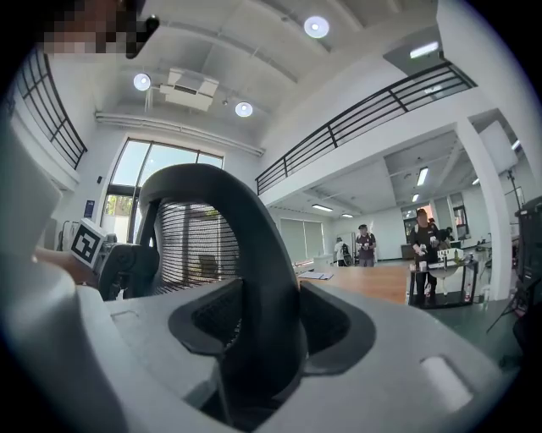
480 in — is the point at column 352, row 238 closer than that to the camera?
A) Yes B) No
A

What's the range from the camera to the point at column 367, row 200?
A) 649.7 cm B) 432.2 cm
B

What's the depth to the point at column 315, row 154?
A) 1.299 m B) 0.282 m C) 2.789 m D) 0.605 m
C

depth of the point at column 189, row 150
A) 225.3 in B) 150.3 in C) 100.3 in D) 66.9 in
B

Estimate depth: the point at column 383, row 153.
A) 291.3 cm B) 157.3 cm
B

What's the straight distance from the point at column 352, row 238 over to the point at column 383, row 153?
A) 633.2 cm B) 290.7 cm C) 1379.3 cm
A

